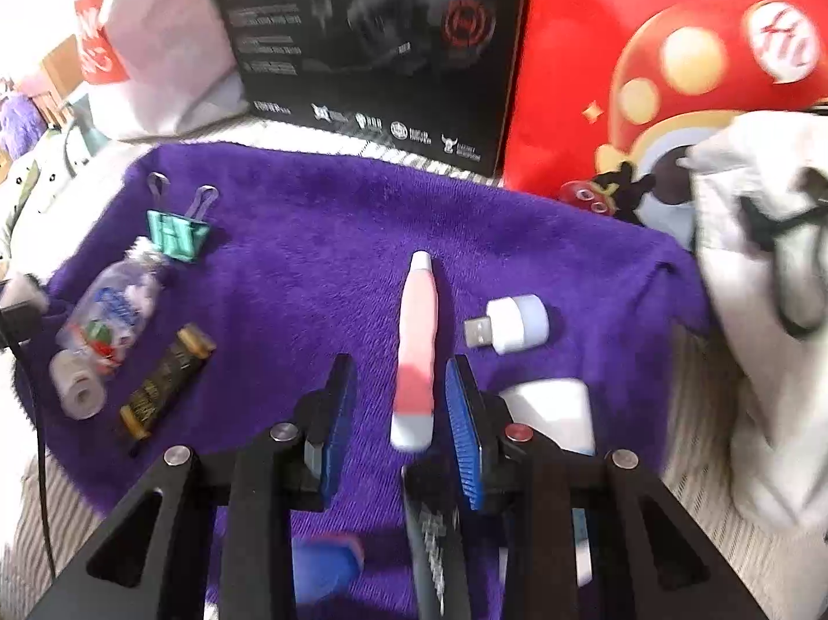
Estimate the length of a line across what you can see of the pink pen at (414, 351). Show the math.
True size: about 1.4 cm
Edge pixels: (398, 350), (434, 353)
Size in pixels = sqrt((434 - 398)^2 + (353 - 350)^2) = 36 px
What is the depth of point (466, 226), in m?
0.167
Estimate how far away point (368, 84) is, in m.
0.193
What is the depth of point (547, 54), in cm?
12.4
